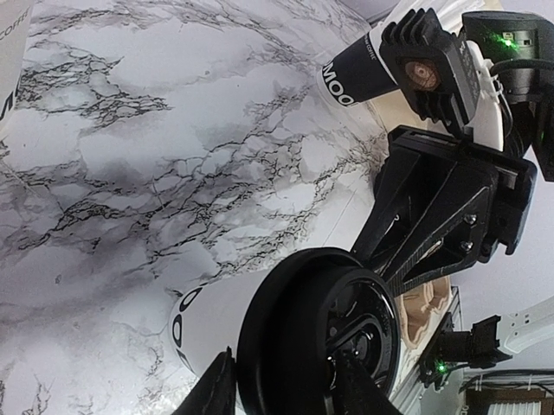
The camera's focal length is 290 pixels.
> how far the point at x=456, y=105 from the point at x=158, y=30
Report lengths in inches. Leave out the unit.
9.2
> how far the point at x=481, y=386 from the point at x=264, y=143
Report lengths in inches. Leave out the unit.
32.5
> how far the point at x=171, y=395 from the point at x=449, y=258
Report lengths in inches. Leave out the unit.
7.7
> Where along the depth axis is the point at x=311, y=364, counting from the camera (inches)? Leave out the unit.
3.2
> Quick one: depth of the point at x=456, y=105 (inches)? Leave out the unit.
4.4
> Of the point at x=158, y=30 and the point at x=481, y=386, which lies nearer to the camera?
point at x=158, y=30
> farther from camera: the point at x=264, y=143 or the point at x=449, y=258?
point at x=264, y=143
